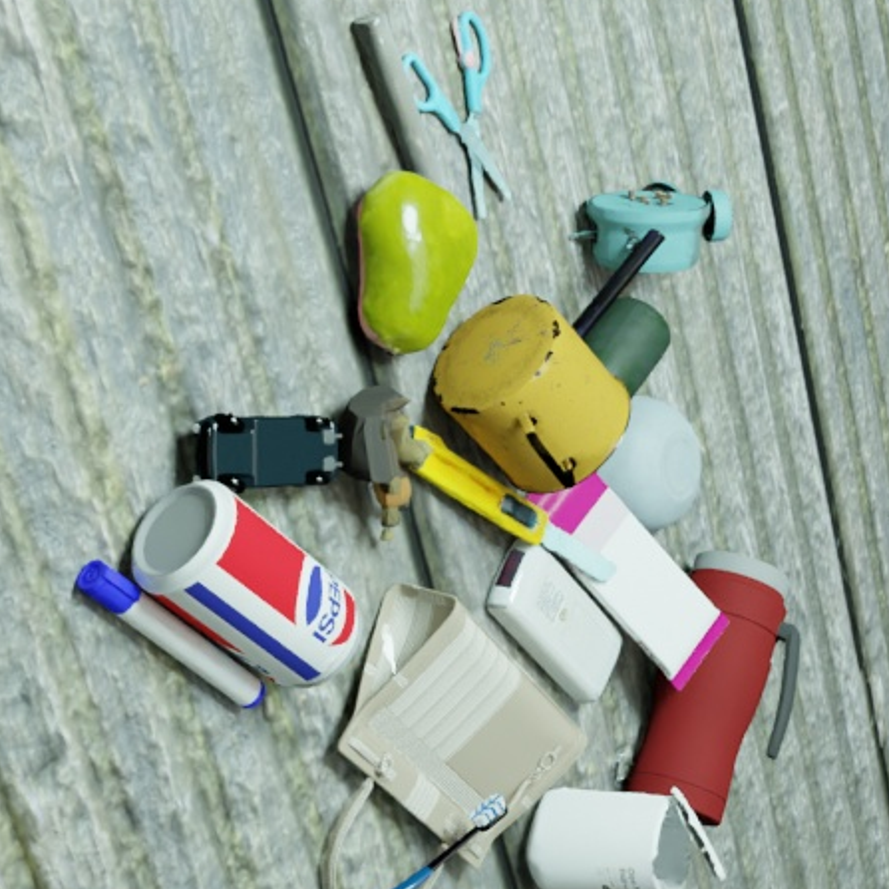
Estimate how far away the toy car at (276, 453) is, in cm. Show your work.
Edge pixels: (193, 453), (340, 453)
Physical size parallel to the image plane: about 8.5 cm
Apparent size = 340 - 193 = 147 px
Focal length: about 1820 px
Depth = focal length * physical size / apparent size = 1820 * 8.5 / 147 = 105.2 cm
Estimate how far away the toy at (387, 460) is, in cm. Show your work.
Edge pixels: (351, 398), (398, 524)
Physical size parallel to the image plane: about 8.3 cm
Apparent size = sqrt((398 - 351)^2 + (524 - 398)^2) = 134 px
Depth = focal length * physical size / apparent size = 1820 * 8.3 / 134 = 112.7 cm
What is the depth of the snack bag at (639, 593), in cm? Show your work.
Edge pixels: (541, 494), (696, 670)
Physical size parallel to the image plane: about 17.0 cm
Apparent size = sqrt((696 - 541)^2 + (670 - 494)^2) = 235 px
Depth = focal length * physical size / apparent size = 1820 * 17.0 / 235 = 131.7 cm
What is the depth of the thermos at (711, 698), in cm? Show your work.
Edge pixels: (766, 564), (692, 809)
Physical size parallel to the image plane: about 19.6 cm
Apparent size = sqrt((766 - 692)^2 + (809 - 564)^2) = 256 px
Depth = focal length * physical size / apparent size = 1820 * 19.6 / 256 = 139.3 cm
